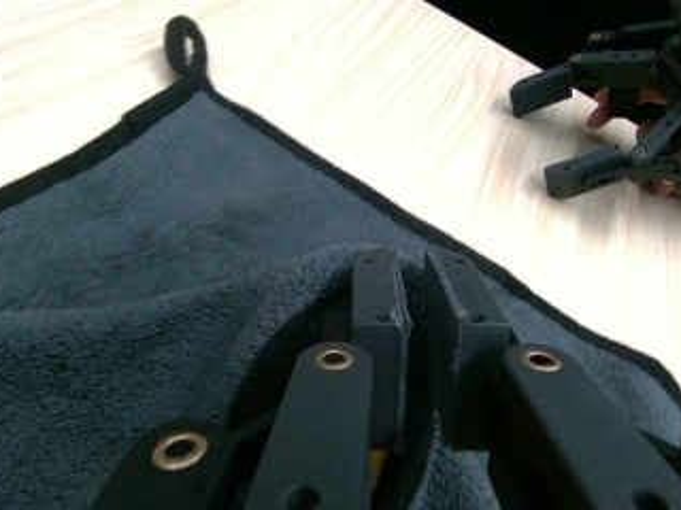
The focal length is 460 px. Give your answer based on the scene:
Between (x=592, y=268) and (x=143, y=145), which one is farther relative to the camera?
(x=592, y=268)

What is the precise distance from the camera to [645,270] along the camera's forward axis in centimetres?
25.0

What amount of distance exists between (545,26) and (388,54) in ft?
0.822

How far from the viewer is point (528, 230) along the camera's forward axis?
244mm

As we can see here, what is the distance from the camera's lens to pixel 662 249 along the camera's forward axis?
0.268 meters

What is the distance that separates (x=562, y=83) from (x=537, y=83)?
0.018 m

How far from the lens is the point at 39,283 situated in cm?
15.1

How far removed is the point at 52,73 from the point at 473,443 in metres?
0.236

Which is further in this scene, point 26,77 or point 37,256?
point 26,77

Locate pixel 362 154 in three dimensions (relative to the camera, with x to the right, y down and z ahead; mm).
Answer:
(12, -53, 243)

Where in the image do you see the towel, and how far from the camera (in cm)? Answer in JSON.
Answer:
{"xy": [130, 232], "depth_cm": 17.4}

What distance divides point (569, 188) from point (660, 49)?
0.105 meters

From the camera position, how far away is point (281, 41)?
289 mm

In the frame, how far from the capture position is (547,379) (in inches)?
2.47

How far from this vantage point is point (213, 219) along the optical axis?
0.618 feet

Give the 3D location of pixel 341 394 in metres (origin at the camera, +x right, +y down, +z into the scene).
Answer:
(0.000, 0.019, 0.062)

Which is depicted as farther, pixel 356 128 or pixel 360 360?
pixel 356 128

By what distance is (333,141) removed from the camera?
24.3 cm
